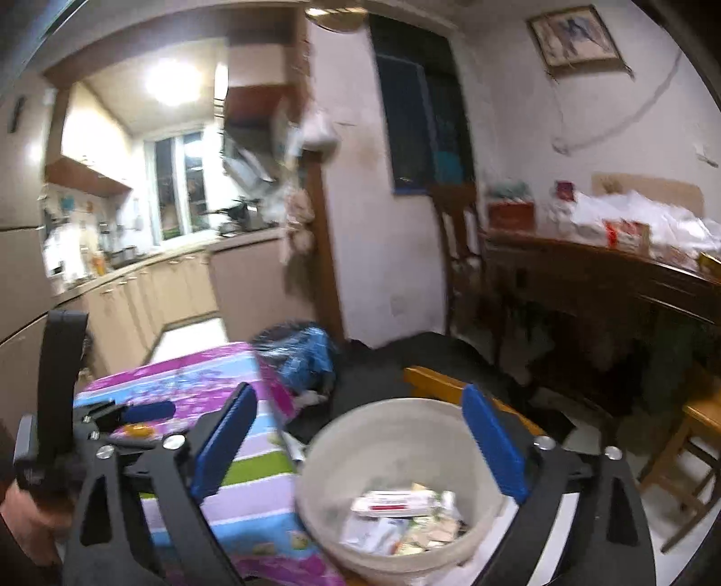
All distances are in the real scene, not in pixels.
Input: The spot at pixel [366, 354] to the spot at pixel [355, 253], how far?
Output: 0.48 metres or so.
Input: Please report the distance between the lens and the blue plastic bag.
Output: 1.07 metres, roughly.
Input: Let me know whether the collected trash is farther from the camera than 0.2 metres. (yes/no)
Output: yes
